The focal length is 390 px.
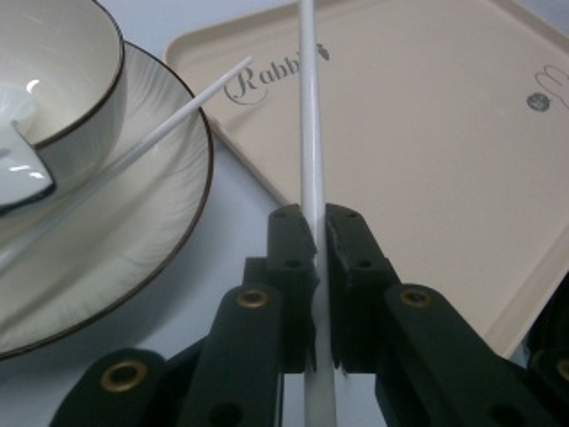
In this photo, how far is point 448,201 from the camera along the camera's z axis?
0.25 m

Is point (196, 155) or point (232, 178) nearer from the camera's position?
point (196, 155)

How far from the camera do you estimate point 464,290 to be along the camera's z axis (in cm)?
21.3

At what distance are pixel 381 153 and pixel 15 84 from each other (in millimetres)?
203

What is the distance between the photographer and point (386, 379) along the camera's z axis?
74mm

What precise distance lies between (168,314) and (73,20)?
13.3cm

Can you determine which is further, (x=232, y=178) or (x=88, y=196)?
(x=232, y=178)

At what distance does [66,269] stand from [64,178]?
0.161ft

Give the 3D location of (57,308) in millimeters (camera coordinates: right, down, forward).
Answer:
(-91, 38, 151)

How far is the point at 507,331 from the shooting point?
20.1 cm

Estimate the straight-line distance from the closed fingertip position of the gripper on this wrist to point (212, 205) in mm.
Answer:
103

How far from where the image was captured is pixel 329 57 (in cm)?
29.4

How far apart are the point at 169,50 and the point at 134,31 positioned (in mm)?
40

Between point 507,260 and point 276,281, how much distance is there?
0.20 meters

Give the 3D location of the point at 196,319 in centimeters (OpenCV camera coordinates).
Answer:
(-4.0, 4.7, 17.2)

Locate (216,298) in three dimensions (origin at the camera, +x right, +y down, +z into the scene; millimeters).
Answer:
(-32, 39, 179)

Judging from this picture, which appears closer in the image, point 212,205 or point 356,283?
point 356,283

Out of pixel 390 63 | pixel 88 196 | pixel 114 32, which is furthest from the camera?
pixel 390 63

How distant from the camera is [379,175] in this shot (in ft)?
0.80

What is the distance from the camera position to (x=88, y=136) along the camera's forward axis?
0.13m

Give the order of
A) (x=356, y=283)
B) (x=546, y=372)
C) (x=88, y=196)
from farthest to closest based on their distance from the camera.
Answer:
(x=88, y=196) > (x=356, y=283) > (x=546, y=372)

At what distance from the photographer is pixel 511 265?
0.23 m

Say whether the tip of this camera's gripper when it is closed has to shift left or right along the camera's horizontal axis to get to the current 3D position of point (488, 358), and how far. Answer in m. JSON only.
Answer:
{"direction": "right", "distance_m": 0.023}

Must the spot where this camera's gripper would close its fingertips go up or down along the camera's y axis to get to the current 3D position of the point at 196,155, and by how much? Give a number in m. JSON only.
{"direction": "up", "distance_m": 0.036}

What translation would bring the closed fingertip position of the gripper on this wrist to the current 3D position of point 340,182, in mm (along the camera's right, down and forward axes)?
(26, -26, 119)

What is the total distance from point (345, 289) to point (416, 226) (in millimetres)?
164

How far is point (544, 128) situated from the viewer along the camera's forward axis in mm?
314
